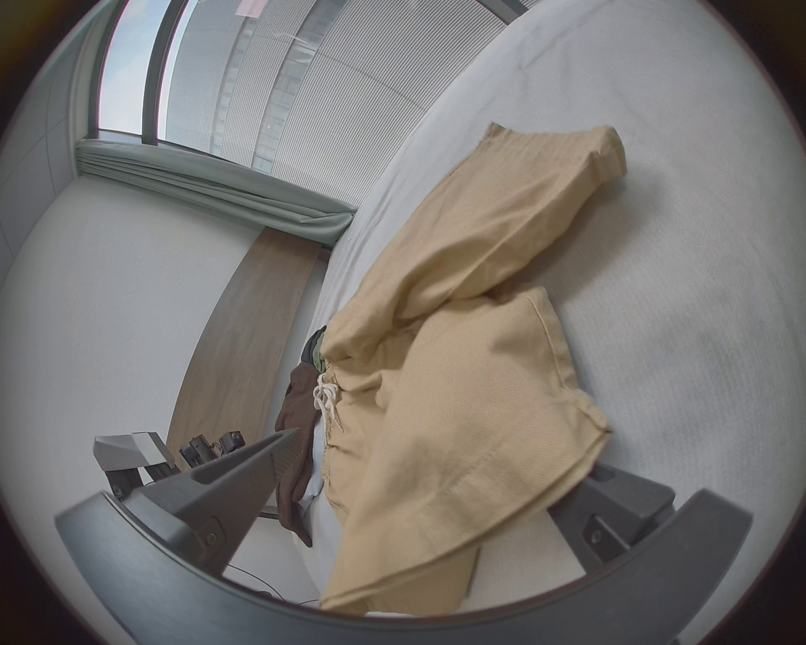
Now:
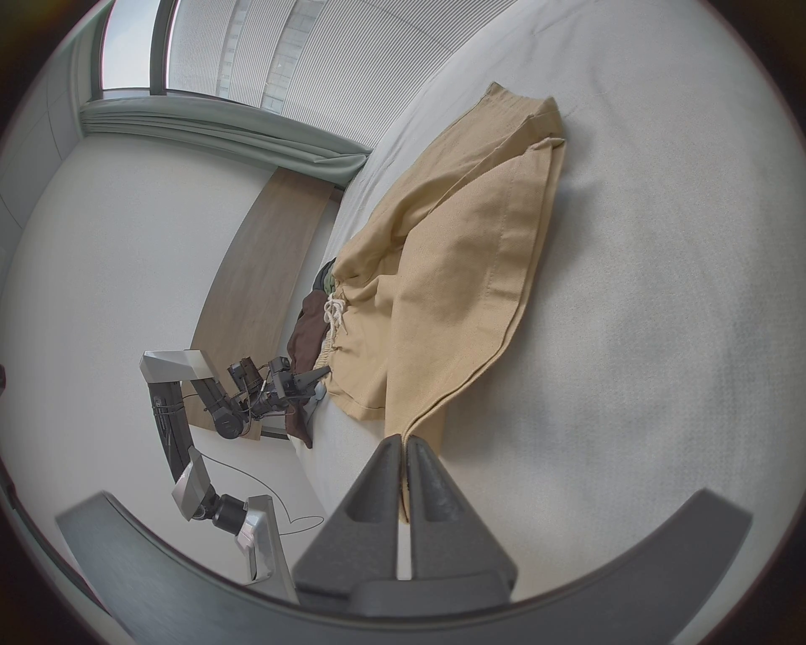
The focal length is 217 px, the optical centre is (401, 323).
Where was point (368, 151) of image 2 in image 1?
[354, 210]
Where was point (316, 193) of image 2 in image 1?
[303, 254]
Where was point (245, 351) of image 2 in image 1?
[231, 423]
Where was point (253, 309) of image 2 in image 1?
[239, 377]
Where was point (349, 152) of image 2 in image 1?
[335, 212]
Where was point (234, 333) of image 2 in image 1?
[219, 404]
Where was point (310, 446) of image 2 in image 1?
[309, 544]
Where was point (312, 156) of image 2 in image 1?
[298, 216]
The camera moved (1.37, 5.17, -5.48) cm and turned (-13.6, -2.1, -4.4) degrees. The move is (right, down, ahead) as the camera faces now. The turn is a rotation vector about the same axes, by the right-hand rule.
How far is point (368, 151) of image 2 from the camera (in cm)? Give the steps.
In image 1: (354, 210)
Lens distortion: too large to triangulate
Estimated depth ≈ 102.1 cm
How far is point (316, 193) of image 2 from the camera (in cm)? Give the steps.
In image 1: (303, 254)
Lens distortion: too large to triangulate
Estimated depth ≈ 115.1 cm
